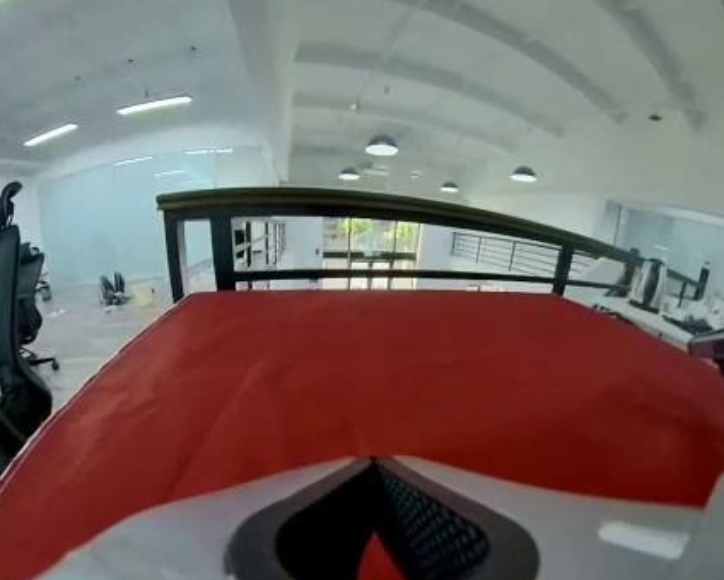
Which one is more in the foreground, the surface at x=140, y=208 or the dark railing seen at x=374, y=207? It looks like the dark railing seen at x=374, y=207 is nearer.
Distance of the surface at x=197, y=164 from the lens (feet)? 15 ft.
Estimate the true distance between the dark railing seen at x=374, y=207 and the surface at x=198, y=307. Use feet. My estimate is 2 ft.
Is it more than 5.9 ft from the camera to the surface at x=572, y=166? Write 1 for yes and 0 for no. 1
